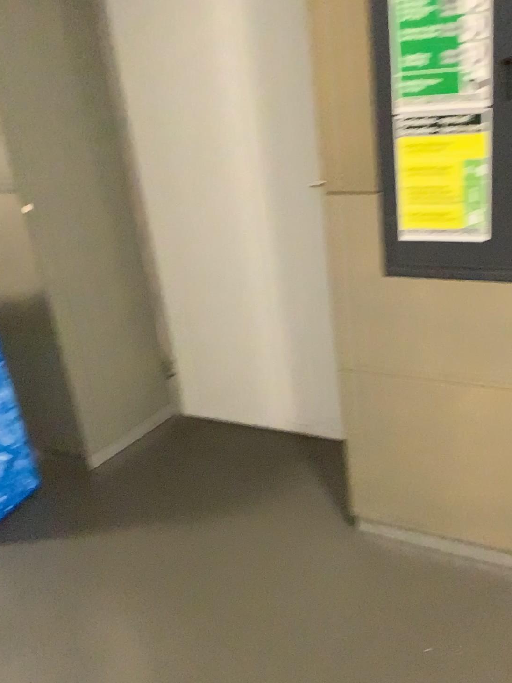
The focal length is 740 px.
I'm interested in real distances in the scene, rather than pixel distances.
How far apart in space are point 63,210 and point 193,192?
0.48 m

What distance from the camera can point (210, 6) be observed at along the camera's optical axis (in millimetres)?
2439

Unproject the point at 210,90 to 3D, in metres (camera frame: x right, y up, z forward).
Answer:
(-0.15, 0.85, 2.56)

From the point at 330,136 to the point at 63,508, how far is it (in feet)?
5.19

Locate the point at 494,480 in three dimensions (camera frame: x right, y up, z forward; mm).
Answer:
(655, -380, 2015)

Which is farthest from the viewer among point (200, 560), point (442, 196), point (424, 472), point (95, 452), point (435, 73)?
point (95, 452)

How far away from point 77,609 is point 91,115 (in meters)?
1.63

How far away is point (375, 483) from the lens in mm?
2240

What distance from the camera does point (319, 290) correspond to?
266 centimetres

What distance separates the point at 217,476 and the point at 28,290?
3.12 feet

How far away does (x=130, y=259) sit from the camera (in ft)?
9.42

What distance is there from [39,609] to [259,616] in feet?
2.18

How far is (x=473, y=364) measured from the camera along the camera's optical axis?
6.26 ft

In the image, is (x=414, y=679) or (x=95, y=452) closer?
(x=414, y=679)

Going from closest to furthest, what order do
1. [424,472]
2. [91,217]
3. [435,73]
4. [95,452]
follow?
[435,73], [424,472], [91,217], [95,452]

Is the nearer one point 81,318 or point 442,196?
point 442,196

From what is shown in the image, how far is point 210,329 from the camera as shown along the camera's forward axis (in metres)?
3.00

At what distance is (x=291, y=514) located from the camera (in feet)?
8.09

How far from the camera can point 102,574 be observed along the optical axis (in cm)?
230

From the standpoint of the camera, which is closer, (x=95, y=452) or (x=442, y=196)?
(x=442, y=196)

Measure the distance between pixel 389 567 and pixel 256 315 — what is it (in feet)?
3.62

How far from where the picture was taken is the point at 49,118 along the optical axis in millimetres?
2475

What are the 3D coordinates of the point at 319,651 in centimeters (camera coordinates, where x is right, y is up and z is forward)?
(16, -80, 190)
